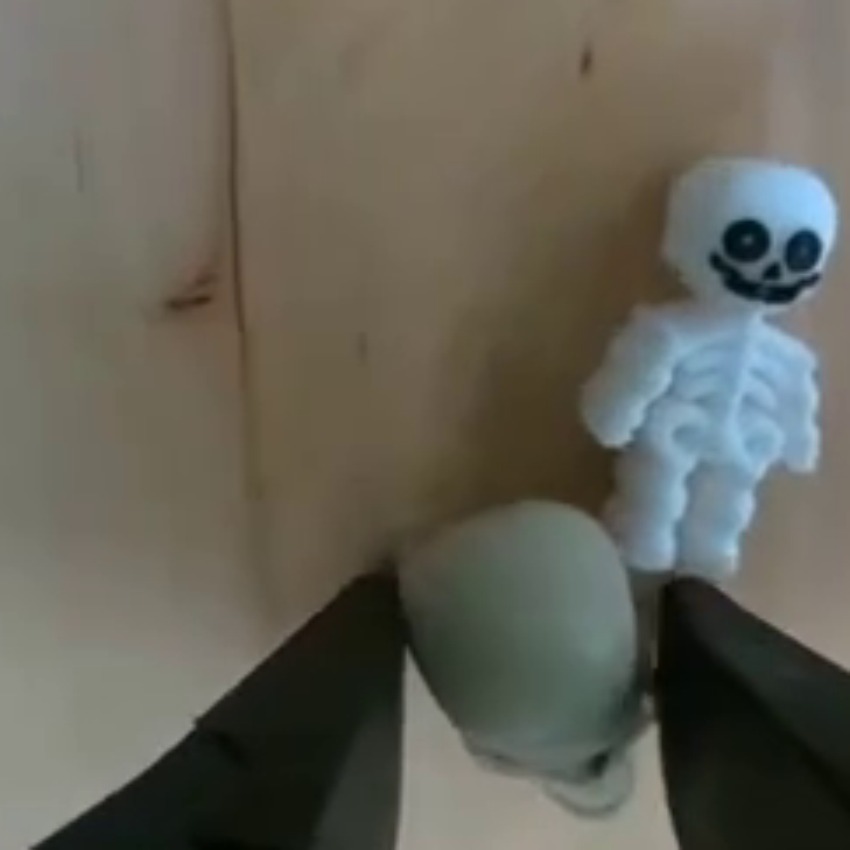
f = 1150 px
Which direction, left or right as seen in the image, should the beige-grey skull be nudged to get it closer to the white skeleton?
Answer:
right
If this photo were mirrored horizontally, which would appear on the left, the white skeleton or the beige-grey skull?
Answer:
the white skeleton
